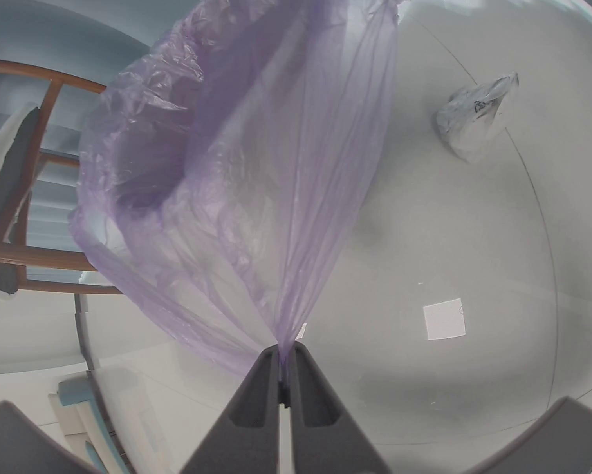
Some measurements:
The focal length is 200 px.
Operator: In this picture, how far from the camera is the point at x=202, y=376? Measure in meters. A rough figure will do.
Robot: 0.39 m
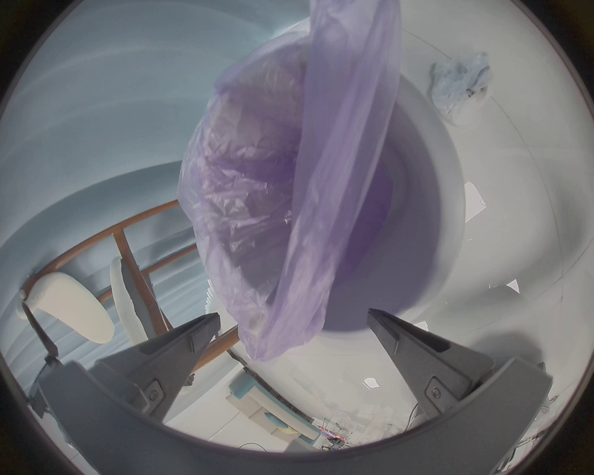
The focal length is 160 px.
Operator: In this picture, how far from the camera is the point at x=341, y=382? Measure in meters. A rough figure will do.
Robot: 0.55 m
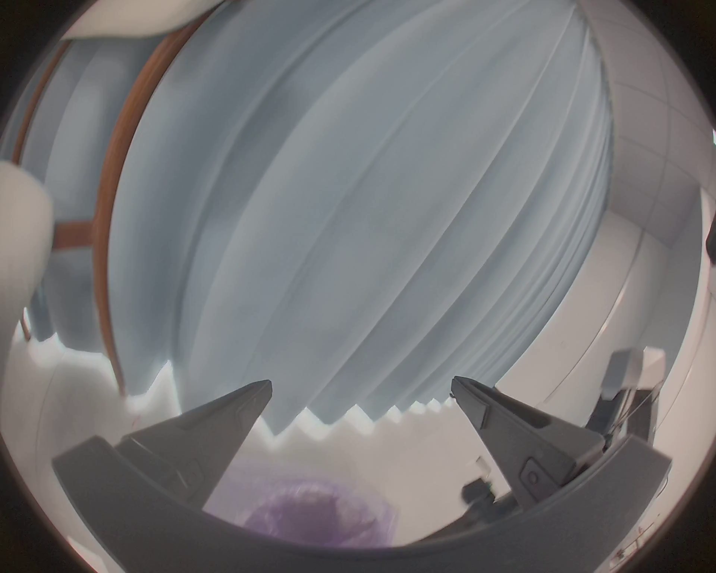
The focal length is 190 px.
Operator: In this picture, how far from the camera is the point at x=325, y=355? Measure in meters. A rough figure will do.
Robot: 0.29 m
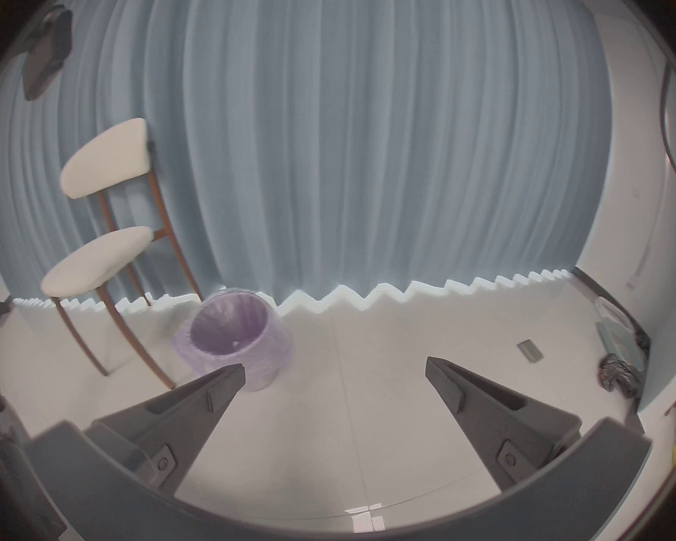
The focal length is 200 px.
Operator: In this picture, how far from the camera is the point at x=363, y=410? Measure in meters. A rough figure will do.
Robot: 0.49 m
